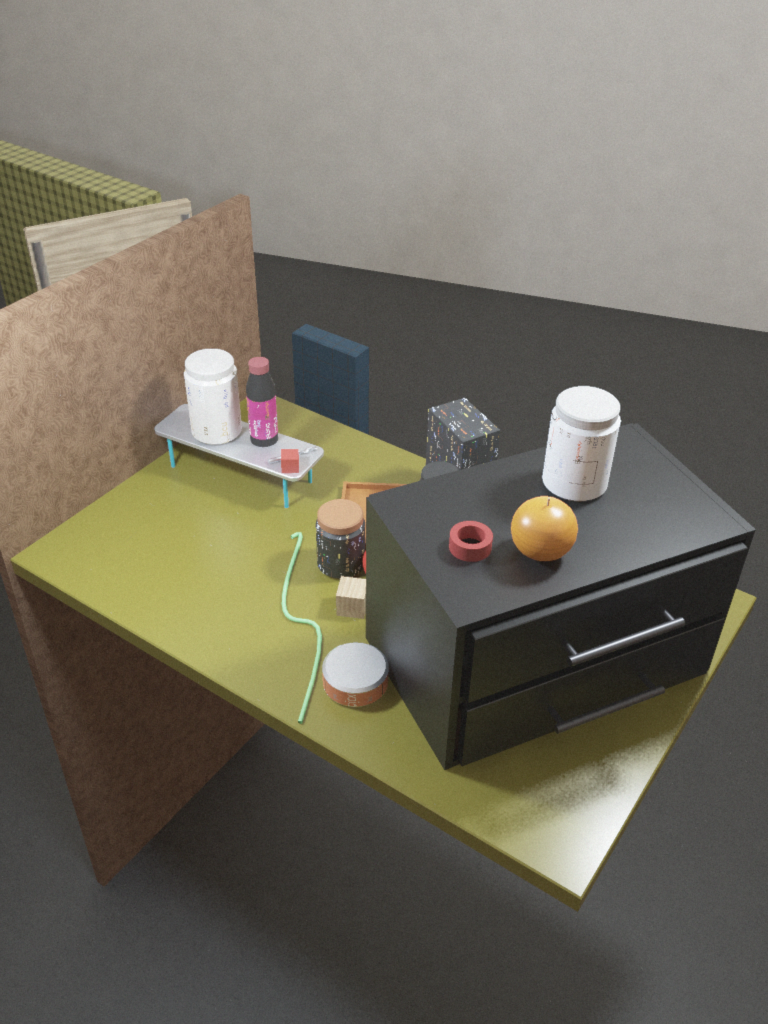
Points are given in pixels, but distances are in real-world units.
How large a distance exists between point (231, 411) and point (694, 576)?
750 mm

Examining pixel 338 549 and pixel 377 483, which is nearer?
pixel 338 549

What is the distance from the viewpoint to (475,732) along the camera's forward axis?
3.824ft

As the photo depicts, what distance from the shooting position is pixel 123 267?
1.450 metres

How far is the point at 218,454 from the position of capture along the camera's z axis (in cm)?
157.6

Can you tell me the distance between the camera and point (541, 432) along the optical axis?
3.299 m

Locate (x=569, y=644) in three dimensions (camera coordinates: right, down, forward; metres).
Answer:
(0.206, 0.147, 1.118)

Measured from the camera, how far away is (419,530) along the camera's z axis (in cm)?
117.0

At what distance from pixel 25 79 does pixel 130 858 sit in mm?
3330

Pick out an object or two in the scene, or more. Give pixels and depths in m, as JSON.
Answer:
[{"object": "block", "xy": [290, 460], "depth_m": 1.520}, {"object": "cube", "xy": [351, 598], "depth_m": 1.378}]

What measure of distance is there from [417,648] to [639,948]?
1.141 metres

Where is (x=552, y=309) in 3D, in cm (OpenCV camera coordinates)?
(65.8, -79.1, 393.8)

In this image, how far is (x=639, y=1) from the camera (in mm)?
3274

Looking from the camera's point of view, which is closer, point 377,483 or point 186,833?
point 377,483

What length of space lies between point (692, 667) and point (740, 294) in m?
2.837

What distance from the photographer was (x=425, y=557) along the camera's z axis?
1.135 meters

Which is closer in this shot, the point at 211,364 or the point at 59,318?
the point at 59,318

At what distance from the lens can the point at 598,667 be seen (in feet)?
3.917
